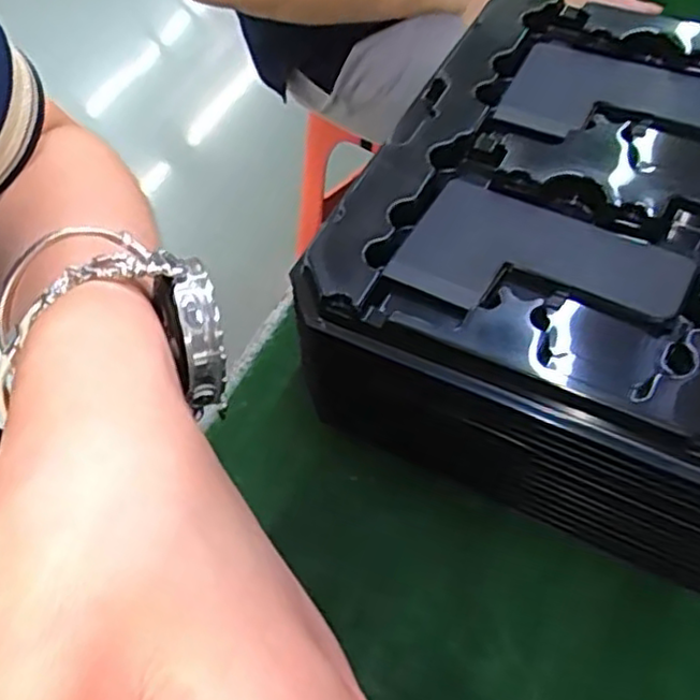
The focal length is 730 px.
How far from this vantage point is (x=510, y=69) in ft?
1.083

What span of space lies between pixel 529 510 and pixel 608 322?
0.258 feet

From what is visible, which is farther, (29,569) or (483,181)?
(483,181)

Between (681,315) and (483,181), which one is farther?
(483,181)

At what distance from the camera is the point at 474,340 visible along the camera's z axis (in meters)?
0.241

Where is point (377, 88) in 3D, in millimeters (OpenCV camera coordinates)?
(28, -270, 770)

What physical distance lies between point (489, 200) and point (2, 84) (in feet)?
0.605

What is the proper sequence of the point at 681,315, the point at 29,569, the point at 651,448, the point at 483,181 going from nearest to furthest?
1. the point at 29,569
2. the point at 651,448
3. the point at 681,315
4. the point at 483,181

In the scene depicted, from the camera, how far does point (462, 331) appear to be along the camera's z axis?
245 millimetres

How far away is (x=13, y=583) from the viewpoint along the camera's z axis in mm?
114

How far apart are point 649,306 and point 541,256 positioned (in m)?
0.040

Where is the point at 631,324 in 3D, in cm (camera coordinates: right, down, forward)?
(9.6, -0.8, 25.4)

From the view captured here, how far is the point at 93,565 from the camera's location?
0.118 metres

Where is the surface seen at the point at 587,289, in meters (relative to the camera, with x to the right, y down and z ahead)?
(0.083, -0.021, 0.259)

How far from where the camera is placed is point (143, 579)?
11.8cm

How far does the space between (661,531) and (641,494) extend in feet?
0.062

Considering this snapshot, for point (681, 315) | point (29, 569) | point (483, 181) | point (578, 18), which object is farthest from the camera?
point (578, 18)

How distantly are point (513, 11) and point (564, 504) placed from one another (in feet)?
0.738

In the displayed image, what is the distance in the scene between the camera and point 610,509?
256 mm

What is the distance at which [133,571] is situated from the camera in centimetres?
11.9

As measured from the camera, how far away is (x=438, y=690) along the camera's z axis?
0.831 ft

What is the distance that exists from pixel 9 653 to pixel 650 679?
0.726ft
